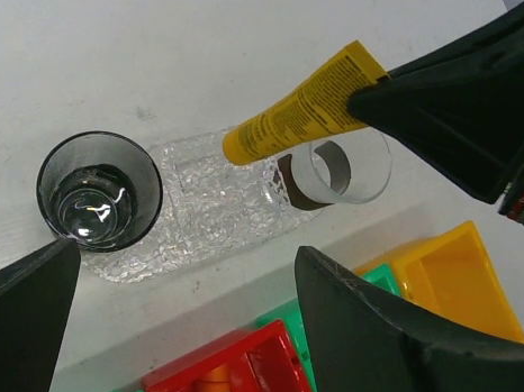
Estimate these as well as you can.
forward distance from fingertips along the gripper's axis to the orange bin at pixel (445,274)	169 mm.
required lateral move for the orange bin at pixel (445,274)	Right.
